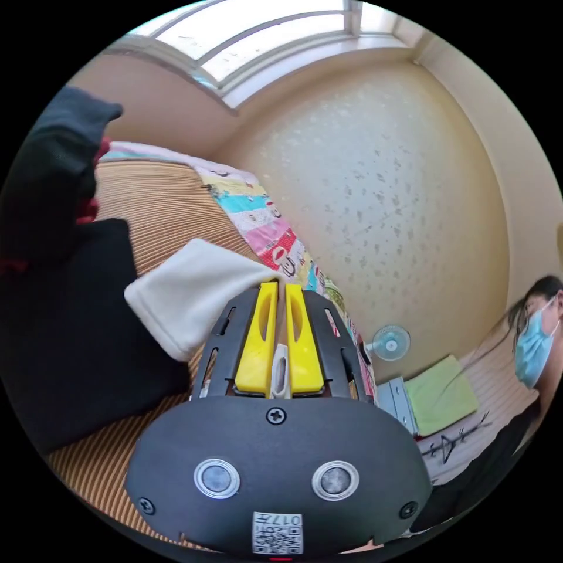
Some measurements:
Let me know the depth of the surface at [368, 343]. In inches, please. 60.6
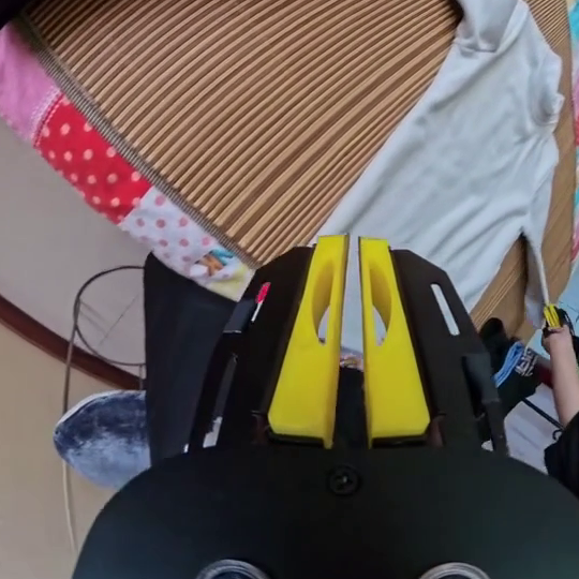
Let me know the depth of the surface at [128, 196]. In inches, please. 9.6
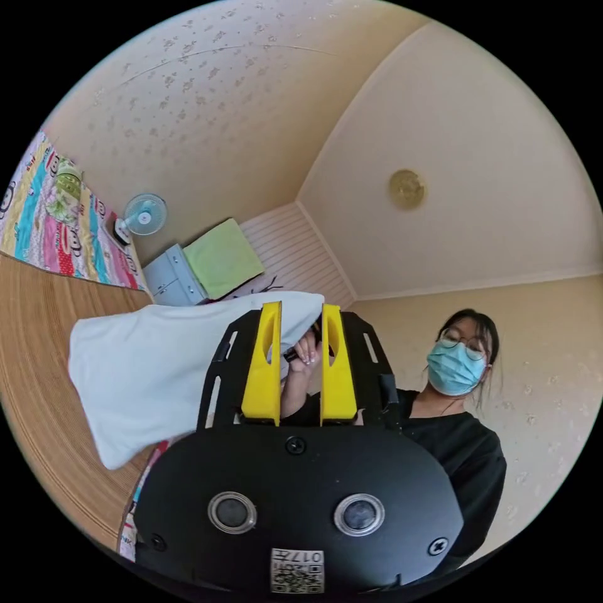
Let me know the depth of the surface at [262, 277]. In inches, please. 97.3
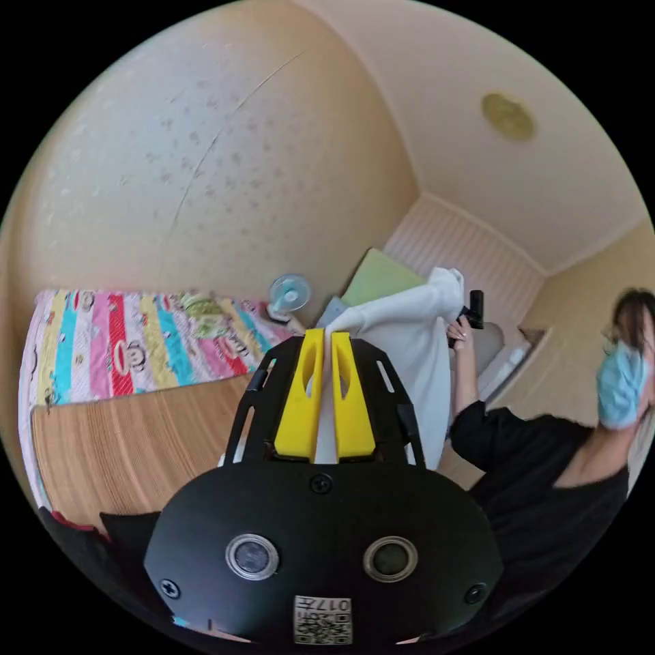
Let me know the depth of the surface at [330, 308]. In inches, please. 95.1
